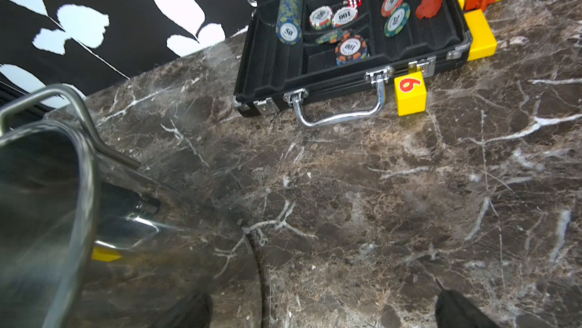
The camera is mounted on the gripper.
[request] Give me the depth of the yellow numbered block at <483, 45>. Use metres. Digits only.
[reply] 0.24
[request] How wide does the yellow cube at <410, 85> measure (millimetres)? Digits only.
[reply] 30
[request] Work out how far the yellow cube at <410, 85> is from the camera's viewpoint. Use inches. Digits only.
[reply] 9
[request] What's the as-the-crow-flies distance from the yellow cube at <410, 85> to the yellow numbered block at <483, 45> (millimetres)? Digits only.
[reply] 89
